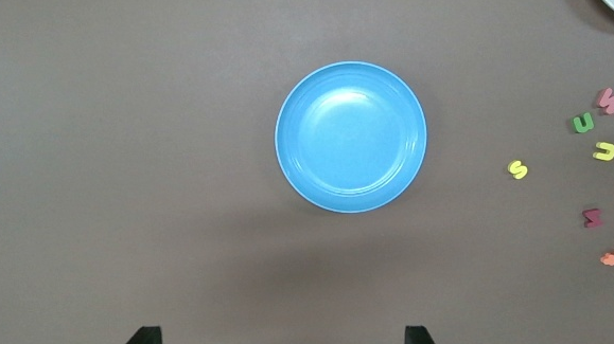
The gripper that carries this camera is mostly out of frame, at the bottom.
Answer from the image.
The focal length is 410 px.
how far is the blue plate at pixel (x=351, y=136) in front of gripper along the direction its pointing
40.0 centimeters

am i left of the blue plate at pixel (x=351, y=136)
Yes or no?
yes

